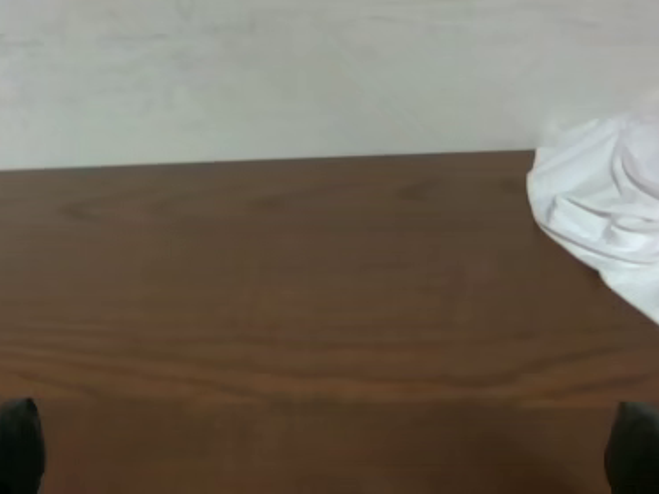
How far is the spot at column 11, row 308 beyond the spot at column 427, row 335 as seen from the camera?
5.9 centimeters
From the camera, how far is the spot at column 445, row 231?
46.8 centimeters
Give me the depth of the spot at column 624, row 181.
47.8 centimeters
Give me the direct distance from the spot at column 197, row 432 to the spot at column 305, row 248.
18.9 centimeters
